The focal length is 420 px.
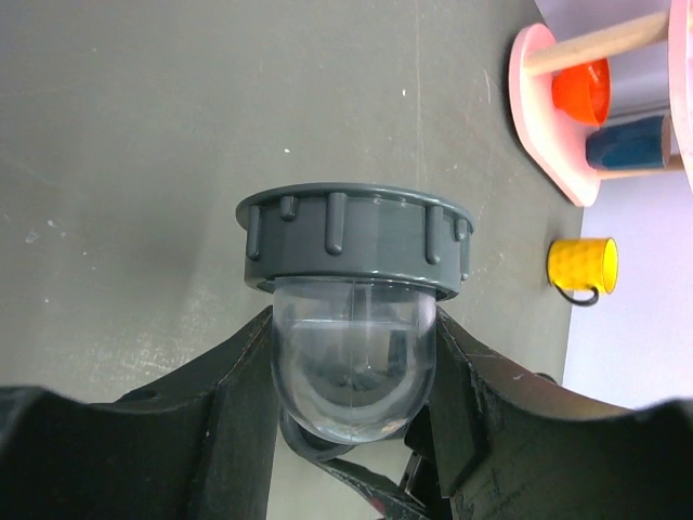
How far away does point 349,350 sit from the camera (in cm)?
10.6

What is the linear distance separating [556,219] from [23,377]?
2.417 ft

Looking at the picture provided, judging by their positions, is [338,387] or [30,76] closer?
[338,387]

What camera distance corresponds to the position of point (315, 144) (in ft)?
1.084

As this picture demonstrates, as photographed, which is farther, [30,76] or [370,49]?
[370,49]

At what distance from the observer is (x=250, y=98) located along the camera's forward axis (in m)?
0.287

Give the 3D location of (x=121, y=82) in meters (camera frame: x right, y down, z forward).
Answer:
(-0.126, -0.097, 0.229)

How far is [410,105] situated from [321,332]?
0.359 metres

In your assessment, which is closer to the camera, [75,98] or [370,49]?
[75,98]

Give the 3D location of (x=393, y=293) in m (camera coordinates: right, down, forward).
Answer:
(0.011, 0.008, 0.109)

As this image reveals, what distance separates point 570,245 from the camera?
2.247 feet

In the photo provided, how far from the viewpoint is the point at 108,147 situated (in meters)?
0.225

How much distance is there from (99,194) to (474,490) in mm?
226

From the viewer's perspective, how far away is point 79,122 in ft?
0.706

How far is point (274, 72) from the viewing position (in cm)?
30.0

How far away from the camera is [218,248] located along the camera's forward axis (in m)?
0.274

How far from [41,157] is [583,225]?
900 mm
